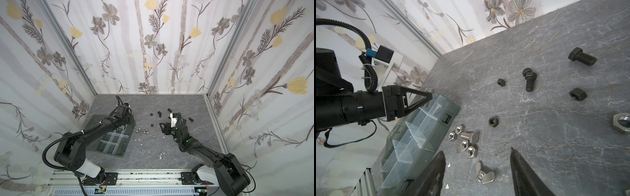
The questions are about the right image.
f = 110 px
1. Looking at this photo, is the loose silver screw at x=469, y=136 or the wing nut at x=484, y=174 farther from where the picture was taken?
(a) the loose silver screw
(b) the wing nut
(a) the loose silver screw
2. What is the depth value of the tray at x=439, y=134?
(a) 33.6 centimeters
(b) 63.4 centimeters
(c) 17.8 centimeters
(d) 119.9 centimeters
(a) 33.6 centimeters
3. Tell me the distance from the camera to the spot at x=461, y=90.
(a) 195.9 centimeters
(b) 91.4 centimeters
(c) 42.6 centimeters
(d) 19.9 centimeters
(c) 42.6 centimeters
